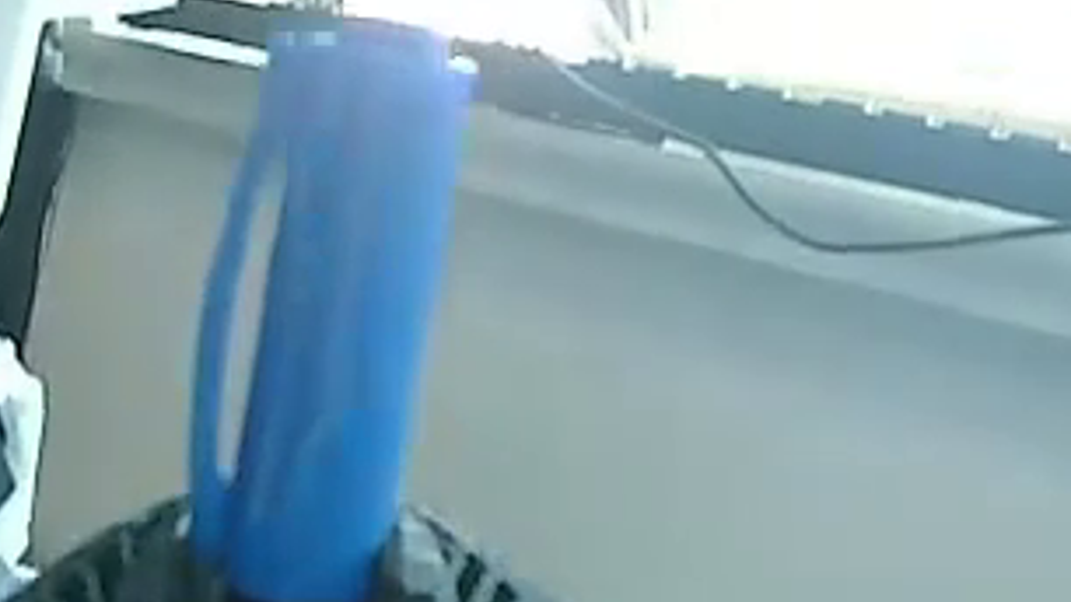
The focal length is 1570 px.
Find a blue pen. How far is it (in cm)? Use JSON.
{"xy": [362, 110], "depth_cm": 11.1}
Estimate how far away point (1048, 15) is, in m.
0.690
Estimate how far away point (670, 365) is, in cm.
56.4
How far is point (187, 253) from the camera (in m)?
0.727
